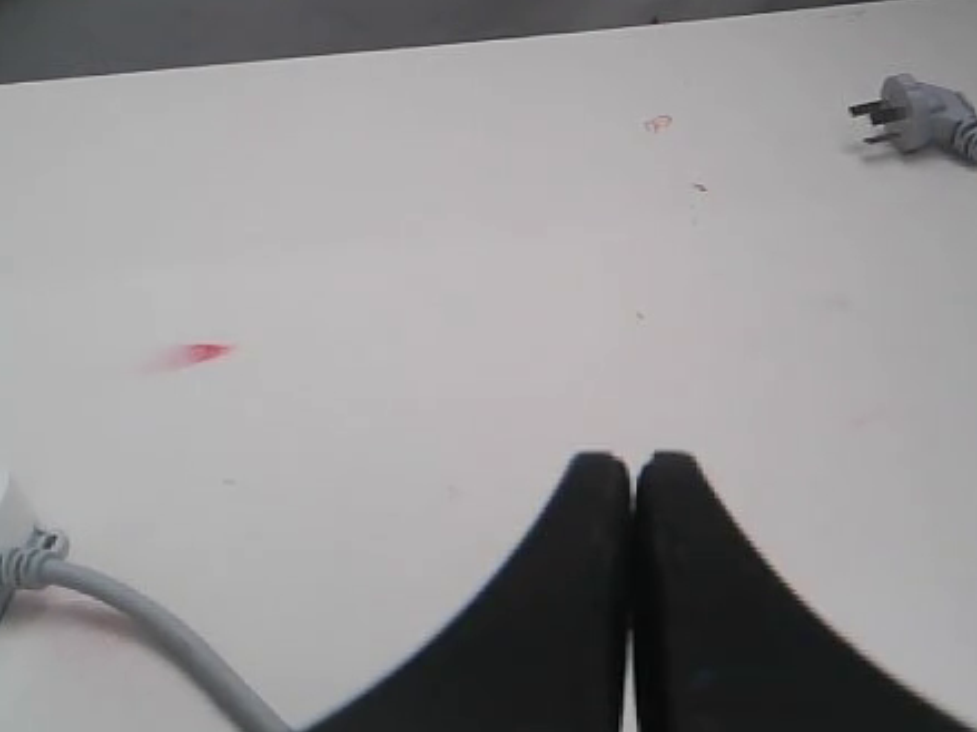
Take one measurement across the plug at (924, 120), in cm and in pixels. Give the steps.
True size ≈ 3.0 cm
Opposite edges: (917, 149), (934, 85)
Size in pixels = √((934 - 917)² + (149 - 85)²) = 66 px
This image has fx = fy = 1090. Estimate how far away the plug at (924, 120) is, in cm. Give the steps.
Distance = focal length × true size / size in pixels = 1090 × 3.0 / 66 = 49.5 cm
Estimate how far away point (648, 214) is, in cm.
49.1
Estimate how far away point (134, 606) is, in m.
0.328
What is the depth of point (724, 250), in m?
0.464
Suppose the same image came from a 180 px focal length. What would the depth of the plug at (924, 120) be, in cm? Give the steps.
Distance = focal length × true size / size in pixels = 180 × 3.0 / 66 = 8.2 cm
